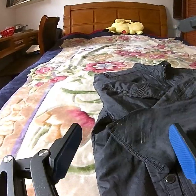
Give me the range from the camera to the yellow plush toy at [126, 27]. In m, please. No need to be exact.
1.40 m
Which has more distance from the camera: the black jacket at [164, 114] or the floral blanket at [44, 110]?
the floral blanket
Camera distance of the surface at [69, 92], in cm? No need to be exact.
44 cm
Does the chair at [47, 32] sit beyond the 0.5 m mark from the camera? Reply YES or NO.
YES
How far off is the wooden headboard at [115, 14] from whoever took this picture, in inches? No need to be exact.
60 in
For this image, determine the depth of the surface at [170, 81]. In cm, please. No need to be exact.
42 cm
